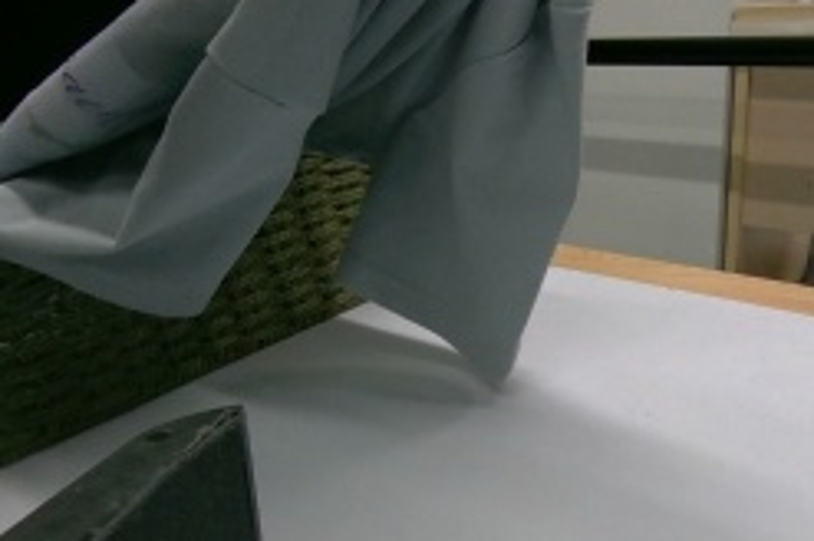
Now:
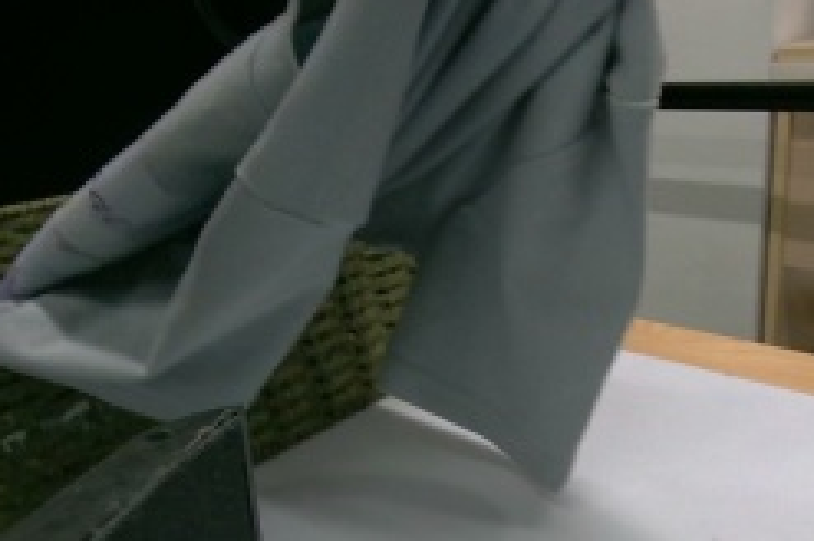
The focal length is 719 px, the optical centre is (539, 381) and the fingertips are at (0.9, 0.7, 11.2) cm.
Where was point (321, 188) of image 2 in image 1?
[285, 71]
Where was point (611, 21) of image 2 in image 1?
out of view
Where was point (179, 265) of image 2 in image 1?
[148, 151]
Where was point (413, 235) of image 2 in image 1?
[369, 144]
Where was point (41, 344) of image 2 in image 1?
[11, 221]
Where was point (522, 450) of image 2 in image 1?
[468, 341]
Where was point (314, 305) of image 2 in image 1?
[276, 194]
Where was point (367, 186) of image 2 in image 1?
[327, 75]
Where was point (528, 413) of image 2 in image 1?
[474, 307]
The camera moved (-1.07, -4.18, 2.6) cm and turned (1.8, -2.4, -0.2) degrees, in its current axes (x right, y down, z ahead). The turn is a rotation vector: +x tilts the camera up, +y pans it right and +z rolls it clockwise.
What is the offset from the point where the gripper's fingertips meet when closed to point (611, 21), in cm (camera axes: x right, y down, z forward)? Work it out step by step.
Same point in image 1: out of view, so can't triangulate
Depth ≈ 23.4 cm
Right of the camera = (x - centre x) × depth / focal length = (611 - 539) × 23.4 / 719 = 2.3 cm
Down from the camera = (y - centre y) × depth / focal length = (21 - 381) × 23.4 / 719 = -11.7 cm
Offset = (right, down, depth) - fingertips = (2.3, -11.7, 23.4) - (0.9, 0.7, 11.2) = (1.4, -12.4, 12.2) cm
Between the fingers? no
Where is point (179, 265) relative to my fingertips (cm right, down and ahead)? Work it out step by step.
Same point in image 1: (148, 151)
Lens distortion: small
With the camera's turn undone = (148, 151) rotated by (-1.8, 2.4, 0.2) degrees = (190, 179)
Disparity in y = 179 - 265 = -86 px
Pixels from centre = 179 - 381 = -202 px
Depth = (focal length × move down - pixels from centre × move ahead) / disparity = (719 × (-4.18) - (-202) × 2.6) / (-86) = (-3005.42 - (-525.2)) / (-86) = -2480.22 / (-86) = 28.8 cm
Right of the camera = (x - centre x) × depth / focal length = (179 - 539) × 28.8 / 719 = -14.4 cm
Down from the camera = (y - centre y) × depth / focal length = (265 - 381) × 28.8 / 719 = -4.6 cm
Offset = (right, down, depth) - fingertips = (-14.4, -4.6, 28.8) - (0.9, 0.7, 11.2) = (-15.3, -5.3, 17.6) cm
Between the fingers? no
